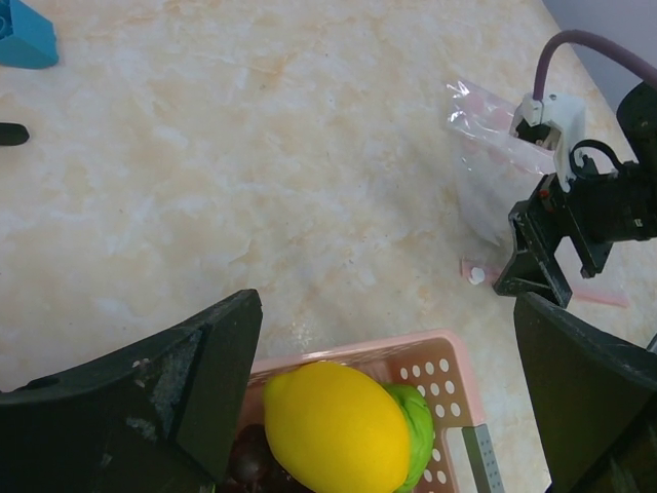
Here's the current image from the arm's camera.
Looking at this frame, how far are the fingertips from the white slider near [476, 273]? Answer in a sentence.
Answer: The straight-line distance between the gripper tips and the white slider near [476, 273] is 30.7 centimetres.
